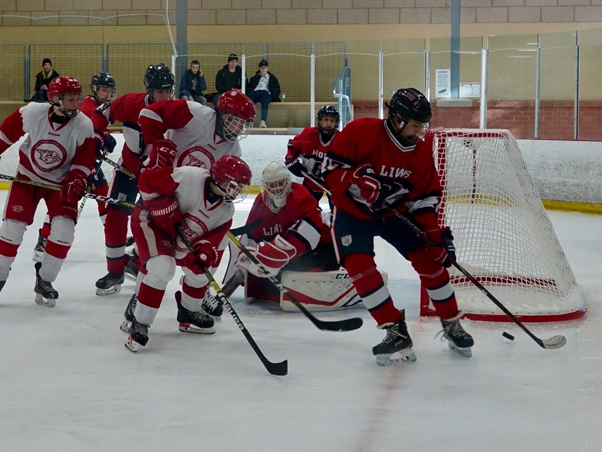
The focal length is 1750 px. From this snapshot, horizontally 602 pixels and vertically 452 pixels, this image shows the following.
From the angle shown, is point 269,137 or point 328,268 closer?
point 328,268

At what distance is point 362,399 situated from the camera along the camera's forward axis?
534 centimetres

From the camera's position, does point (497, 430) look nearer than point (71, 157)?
Yes

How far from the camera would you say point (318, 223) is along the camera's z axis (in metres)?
7.73

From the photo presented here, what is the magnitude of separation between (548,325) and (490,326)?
0.80 feet

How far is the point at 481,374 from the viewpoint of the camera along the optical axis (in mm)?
5923

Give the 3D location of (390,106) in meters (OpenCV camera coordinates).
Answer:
(0.31, -0.41, 6.03)

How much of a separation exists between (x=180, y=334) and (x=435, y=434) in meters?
2.45

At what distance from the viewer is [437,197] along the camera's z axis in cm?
637

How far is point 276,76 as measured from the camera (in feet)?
63.9

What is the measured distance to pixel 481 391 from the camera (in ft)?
18.2

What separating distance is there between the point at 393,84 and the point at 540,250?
10926mm

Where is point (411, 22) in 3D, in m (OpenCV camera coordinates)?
(1.47, -2.73, 23.43)

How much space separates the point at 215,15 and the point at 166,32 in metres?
1.23

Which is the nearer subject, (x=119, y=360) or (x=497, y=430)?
(x=497, y=430)

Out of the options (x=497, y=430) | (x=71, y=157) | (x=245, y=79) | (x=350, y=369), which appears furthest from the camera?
(x=245, y=79)

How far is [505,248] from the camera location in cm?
814

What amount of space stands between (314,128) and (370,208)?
4074 mm

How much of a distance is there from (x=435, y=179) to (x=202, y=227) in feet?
2.95

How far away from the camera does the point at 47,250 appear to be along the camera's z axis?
7.90m

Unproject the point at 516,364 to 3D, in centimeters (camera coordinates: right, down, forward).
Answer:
(76, 49, 618)

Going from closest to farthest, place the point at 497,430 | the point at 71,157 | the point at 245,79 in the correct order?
1. the point at 497,430
2. the point at 71,157
3. the point at 245,79

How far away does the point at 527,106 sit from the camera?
56.7 feet
